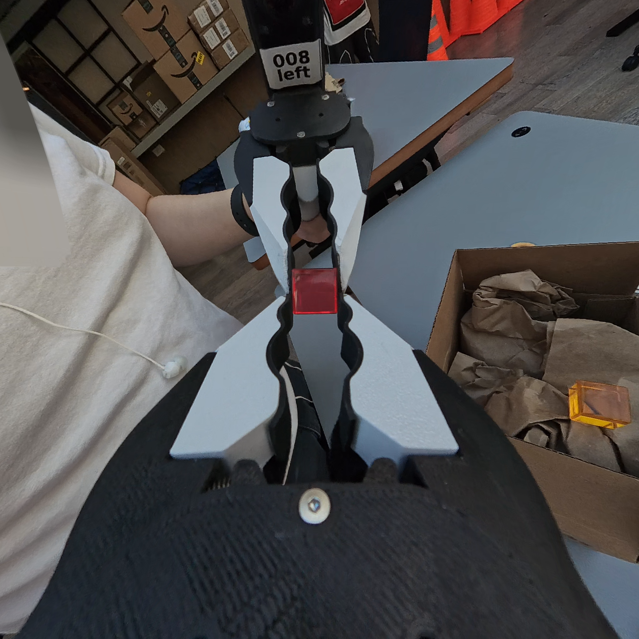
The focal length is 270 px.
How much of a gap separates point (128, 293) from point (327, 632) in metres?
0.28

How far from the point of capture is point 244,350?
9.4 cm

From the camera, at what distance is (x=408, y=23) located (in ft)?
3.19

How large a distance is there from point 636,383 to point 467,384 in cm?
14.6

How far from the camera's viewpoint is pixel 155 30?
2.26 m

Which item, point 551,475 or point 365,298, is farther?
point 365,298

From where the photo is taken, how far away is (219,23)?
2291 millimetres

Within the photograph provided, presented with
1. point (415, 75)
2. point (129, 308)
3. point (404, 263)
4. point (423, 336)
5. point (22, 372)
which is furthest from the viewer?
point (415, 75)

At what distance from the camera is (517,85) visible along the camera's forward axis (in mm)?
1939

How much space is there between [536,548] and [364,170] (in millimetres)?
185

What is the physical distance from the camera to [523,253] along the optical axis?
0.906 feet

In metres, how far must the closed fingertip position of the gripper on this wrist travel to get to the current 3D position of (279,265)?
0.03

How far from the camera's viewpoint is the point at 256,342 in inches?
3.87

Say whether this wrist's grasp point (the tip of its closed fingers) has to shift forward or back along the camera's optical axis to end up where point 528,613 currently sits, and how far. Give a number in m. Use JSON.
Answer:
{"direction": "back", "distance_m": 0.115}

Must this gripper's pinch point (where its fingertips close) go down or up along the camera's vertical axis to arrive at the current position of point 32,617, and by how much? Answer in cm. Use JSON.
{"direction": "down", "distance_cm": 5.9}

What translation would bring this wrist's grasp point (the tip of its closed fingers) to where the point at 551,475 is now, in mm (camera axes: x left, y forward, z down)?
(-175, 47, 129)

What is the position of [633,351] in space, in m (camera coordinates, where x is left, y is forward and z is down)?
(-0.243, 0.208, 0.025)

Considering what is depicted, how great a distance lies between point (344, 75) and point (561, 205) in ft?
3.63

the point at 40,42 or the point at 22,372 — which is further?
the point at 40,42

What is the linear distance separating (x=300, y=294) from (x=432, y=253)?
48.7cm

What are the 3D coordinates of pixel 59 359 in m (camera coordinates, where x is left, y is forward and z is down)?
(0.175, 0.181, 0.027)

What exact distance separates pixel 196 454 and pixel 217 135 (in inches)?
155.41

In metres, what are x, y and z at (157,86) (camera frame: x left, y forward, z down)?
(1.646, 2.726, -2.371)

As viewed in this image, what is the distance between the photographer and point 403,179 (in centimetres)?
114.3

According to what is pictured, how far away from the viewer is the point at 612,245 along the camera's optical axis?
0.766 ft

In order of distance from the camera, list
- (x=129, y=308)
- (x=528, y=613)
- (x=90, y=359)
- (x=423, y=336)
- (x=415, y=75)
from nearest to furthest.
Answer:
(x=528, y=613) → (x=90, y=359) → (x=129, y=308) → (x=423, y=336) → (x=415, y=75)

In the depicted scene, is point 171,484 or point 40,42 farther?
point 40,42
